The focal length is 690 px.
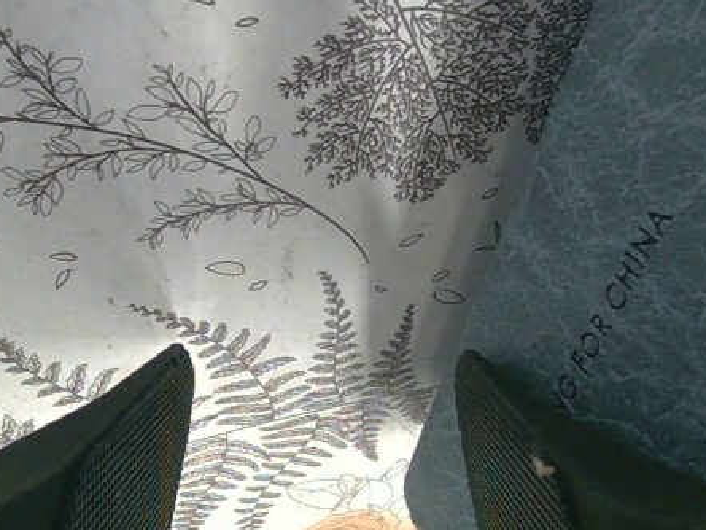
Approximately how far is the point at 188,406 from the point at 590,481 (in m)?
0.09

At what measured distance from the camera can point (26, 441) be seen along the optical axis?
0.09m

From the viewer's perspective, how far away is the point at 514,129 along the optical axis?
0.15 m

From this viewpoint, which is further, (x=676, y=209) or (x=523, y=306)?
(x=523, y=306)

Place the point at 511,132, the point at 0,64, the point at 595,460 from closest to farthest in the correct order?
the point at 595,460
the point at 0,64
the point at 511,132

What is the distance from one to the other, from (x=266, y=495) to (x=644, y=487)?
14.7 centimetres

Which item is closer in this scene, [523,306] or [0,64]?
[0,64]

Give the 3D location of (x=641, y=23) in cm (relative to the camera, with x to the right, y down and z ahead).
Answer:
(4.4, -3.7, 10.6)

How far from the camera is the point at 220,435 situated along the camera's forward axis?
0.18 metres

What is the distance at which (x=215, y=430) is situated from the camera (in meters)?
0.18

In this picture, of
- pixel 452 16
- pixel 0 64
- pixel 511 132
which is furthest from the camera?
pixel 511 132

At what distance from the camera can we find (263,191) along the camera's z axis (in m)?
0.14

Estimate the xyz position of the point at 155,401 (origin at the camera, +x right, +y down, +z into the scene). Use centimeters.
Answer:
(-3.4, 2.3, 11.6)

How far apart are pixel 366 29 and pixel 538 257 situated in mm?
53

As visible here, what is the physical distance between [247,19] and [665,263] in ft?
0.26

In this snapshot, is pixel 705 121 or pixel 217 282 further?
pixel 217 282

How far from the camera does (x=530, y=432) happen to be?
3.84 inches

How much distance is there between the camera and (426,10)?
13.1cm

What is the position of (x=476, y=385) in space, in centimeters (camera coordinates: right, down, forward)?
(2.3, 2.3, 13.0)

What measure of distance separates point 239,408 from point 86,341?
0.149 ft

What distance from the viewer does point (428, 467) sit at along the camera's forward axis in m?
0.17

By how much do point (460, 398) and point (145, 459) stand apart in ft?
0.22

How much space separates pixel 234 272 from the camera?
0.15 m
